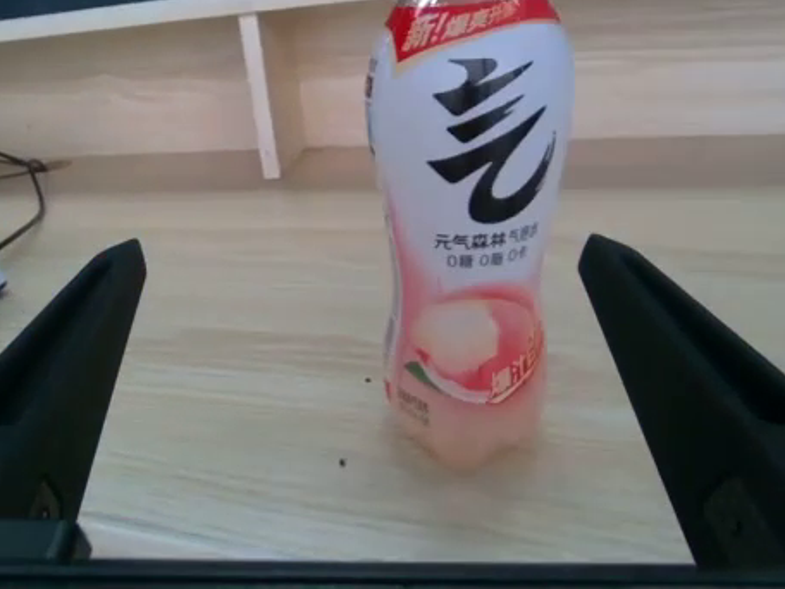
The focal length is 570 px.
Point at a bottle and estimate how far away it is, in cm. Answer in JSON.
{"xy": [470, 66], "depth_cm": 15.6}
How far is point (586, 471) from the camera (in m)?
0.218
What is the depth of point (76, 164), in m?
0.723
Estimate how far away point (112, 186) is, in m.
0.617
